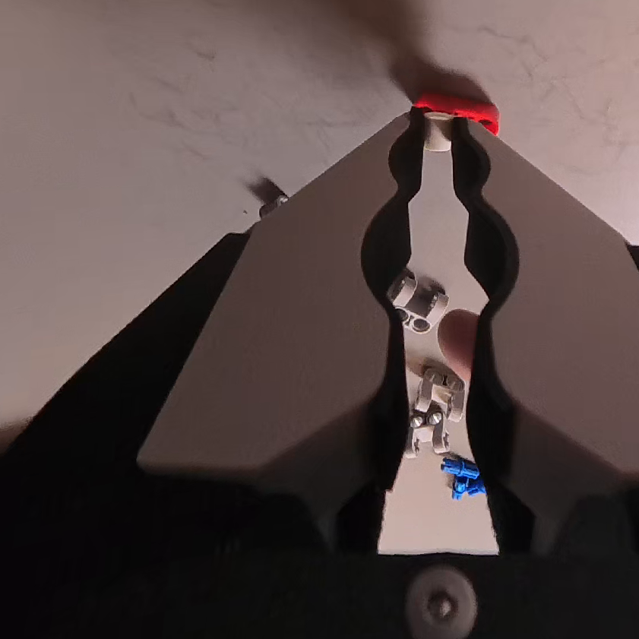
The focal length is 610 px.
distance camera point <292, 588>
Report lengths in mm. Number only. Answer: 59
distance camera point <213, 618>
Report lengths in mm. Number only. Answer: 58
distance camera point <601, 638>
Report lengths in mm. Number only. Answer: 51
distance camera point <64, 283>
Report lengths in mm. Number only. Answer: 245
